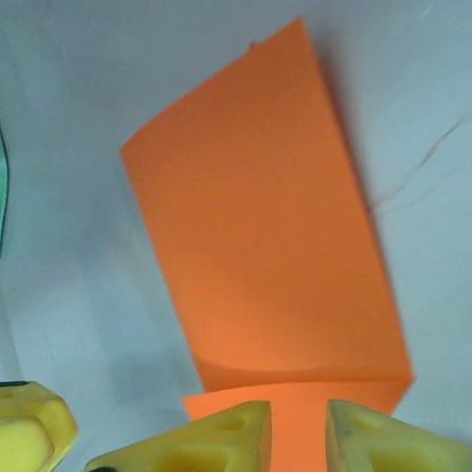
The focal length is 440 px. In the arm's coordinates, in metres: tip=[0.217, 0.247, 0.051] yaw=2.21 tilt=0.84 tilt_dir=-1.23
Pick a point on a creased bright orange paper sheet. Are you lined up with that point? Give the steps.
Creased bright orange paper sheet: pixel (242, 172)
Going straight down, the gripper lands at: (405, 364)
Gap right in the picture ≈ -0.060 m
Gap up in the picture ≈ 0.051 m
Picture right, in the arm's axes = (cos(yaw), sin(yaw)) = (cos(2.21), sin(2.21)) = (-0.597, 0.803)
Picture up, in the arm's axes = (-sin(yaw), cos(yaw)) = (-0.803, -0.597)
Move = gap right × picture right + gap up × picture up = -0.060 × (-0.597, 0.803) + 0.051 × (-0.803, -0.597) = (-0.005, -0.079) m
Target = tip + move = (0.217, 0.247) + (-0.005, -0.079) = (0.212, 0.168) m
Distance to move = √((-0.005)² + (-0.079)²) = 0.079 m
Lined up (within 0.02 m)? 0.079 ≥ 0.02, so no
